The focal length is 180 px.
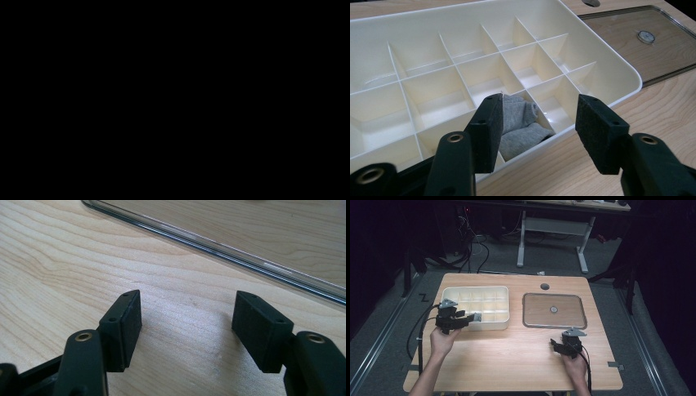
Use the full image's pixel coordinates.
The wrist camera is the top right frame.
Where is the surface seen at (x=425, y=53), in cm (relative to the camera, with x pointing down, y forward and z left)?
(-6.2, 24.6, 13.6)

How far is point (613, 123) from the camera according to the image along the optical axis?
0.072 meters

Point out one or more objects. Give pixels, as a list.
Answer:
- folded grey knitted sock (521, 126)

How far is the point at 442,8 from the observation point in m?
0.215

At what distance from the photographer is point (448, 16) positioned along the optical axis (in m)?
0.224

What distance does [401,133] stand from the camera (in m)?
0.201

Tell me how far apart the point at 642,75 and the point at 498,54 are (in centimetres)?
26.2

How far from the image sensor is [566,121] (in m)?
0.240

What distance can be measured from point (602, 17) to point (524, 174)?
0.386 meters

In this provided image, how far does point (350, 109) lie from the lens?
0.181 meters

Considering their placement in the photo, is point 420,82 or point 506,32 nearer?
point 420,82

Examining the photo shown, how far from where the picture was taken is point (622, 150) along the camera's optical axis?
73 mm

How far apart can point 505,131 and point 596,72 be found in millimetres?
156

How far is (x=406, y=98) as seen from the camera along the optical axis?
0.175 m

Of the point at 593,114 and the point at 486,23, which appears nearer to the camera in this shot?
the point at 593,114

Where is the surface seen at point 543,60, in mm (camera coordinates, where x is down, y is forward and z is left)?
(-53, 252, -28)

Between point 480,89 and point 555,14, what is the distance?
16.4 cm

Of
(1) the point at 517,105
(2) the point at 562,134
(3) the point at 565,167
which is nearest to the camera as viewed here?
(2) the point at 562,134
